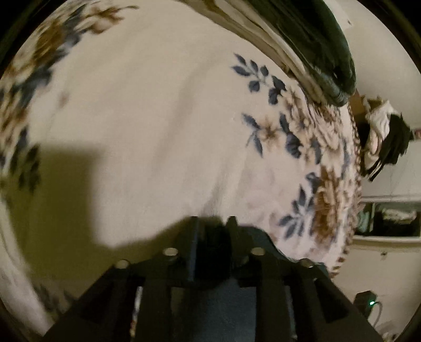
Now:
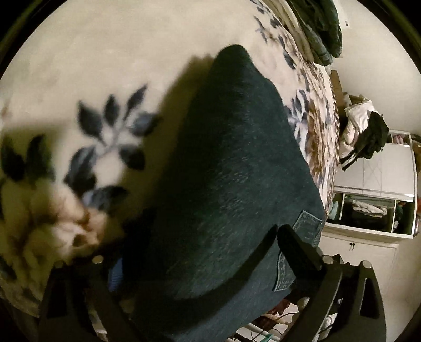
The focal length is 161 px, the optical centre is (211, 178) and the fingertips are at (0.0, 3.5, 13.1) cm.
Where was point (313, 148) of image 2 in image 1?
[321, 222]
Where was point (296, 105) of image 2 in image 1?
[300, 201]
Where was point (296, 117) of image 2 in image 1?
[298, 215]
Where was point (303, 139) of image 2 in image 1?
[307, 227]
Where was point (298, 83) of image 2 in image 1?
[305, 168]
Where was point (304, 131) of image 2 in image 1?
[308, 218]
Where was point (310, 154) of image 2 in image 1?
[317, 231]
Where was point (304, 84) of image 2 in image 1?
[313, 161]
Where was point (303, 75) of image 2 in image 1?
[313, 145]
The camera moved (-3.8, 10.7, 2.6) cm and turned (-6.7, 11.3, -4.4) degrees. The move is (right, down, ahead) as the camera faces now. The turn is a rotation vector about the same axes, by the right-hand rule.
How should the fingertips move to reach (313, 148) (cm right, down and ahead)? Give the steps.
In image 1: (321, 222)
Lens distortion: too large to triangulate
Depth ≈ 22.3 cm
Right of the camera ≈ 16.6 cm
Down from the camera ≈ -4.8 cm
From the fingertips = (right, down, depth) − fingertips = (16.6, -4.8, 22.3) − (0.0, 3.5, 13.1) = (16.6, -8.3, 9.2) cm
Between the fingers? no
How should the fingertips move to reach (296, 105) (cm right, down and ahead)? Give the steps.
In image 1: (300, 201)
Lens distortion: too large to triangulate
Depth ≈ 16.9 cm
Right of the camera ≈ 10.8 cm
Down from the camera ≈ -9.2 cm
From the fingertips = (right, down, depth) − fingertips = (10.8, -9.2, 16.9) − (0.0, 3.5, 13.1) = (10.8, -12.7, 3.8) cm
Between the fingers? no
